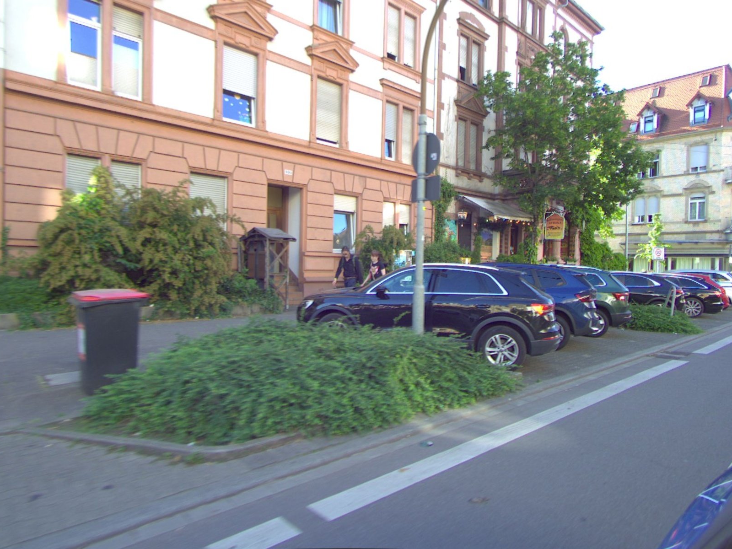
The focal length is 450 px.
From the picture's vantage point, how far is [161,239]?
962 centimetres

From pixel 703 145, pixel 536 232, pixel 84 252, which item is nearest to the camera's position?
pixel 84 252

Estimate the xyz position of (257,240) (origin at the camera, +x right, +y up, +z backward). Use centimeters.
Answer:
(-299, 91, -1240)

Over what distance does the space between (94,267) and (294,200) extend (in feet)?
23.4

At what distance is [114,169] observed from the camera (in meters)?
10.7

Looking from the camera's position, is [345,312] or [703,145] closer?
[345,312]

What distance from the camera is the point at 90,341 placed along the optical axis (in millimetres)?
4594

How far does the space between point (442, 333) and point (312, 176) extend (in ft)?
28.9

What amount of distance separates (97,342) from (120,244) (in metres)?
5.50

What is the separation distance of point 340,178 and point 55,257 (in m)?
8.77

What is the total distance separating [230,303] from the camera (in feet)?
35.3

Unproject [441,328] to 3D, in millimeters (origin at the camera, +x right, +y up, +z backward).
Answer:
(1168, -807, -7104)

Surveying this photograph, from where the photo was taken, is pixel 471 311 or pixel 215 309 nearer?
pixel 471 311

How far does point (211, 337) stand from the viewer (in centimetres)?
651

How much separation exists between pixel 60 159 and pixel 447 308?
29.4ft

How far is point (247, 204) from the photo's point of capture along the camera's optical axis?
1286 cm

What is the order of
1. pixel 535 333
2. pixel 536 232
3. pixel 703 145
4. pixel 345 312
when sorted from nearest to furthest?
pixel 535 333 → pixel 345 312 → pixel 536 232 → pixel 703 145

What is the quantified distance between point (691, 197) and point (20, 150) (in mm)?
43834

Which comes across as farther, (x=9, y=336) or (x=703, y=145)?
(x=703, y=145)

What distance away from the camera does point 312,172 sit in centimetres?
1438

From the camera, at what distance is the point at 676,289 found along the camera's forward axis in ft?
42.6

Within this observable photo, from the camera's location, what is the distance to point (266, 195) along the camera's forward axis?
43.8ft

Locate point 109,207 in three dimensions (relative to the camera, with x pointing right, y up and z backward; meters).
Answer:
(-5.47, 1.38, -9.45)
